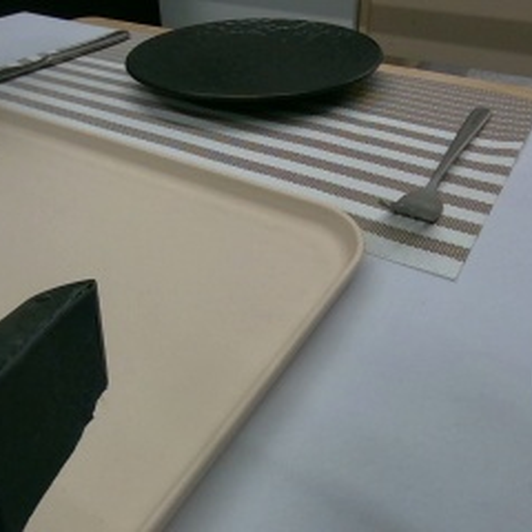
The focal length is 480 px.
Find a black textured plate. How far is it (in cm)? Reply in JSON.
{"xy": [251, 60], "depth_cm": 41.8}
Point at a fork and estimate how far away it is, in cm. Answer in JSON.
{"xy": [420, 205], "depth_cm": 25.1}
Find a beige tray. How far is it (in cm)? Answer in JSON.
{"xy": [220, 260], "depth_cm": 22.0}
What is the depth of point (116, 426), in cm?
15.7
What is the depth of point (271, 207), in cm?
24.7
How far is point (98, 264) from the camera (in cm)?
22.0
